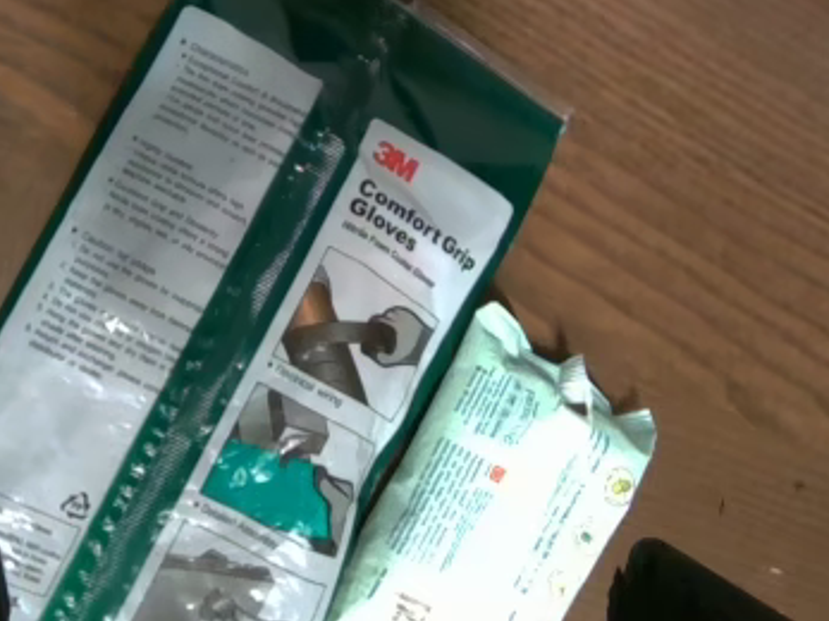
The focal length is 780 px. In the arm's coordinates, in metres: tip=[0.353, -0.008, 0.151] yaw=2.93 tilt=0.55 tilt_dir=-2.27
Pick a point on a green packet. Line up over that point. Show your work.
Green packet: pixel (211, 361)
Going straight down, the gripper lands at: (169, 426)
Offset right in the picture ≈ 0.012 m
Offset up in the picture ≈ 0.019 m
Picture right, in the arm's axes = (cos(yaw), sin(yaw)) = (cos(2.93), sin(2.93)) = (-0.978, 0.210)
Picture up, in the arm's axes = (-sin(yaw), cos(yaw)) = (-0.210, -0.978)
Move = offset right · picture right + offset up · picture up = 0.012 · (-0.978, 0.210) + 0.019 · (-0.210, -0.978) = (-0.016, -0.016) m
New position = tip + move = (0.353, -0.008) + (-0.016, -0.016) = (0.337, -0.024) m
Length of the move = √((-0.016)² + (-0.016)²) = 0.023 m
Already lined up (within 0.02 m)? 0.023 ≥ 0.02, so no
